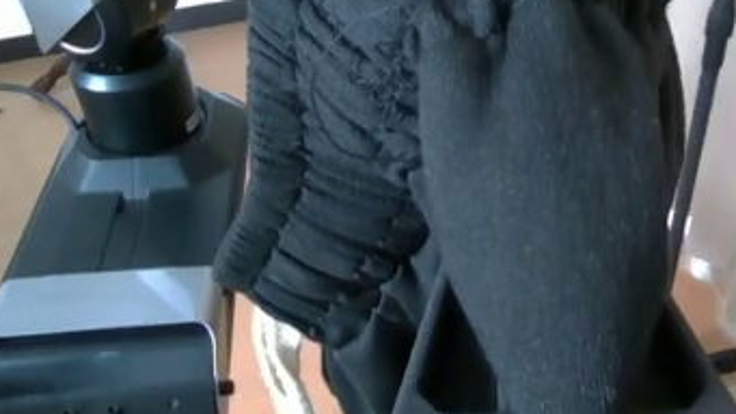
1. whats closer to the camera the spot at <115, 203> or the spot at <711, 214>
The spot at <115, 203>.
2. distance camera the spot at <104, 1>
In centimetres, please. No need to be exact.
Approximately 51 cm.
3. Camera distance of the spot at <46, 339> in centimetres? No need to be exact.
Approximately 50 cm.
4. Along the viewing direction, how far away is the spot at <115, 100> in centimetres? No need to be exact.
Approximately 57 cm.
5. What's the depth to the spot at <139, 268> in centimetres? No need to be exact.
Approximately 54 cm.
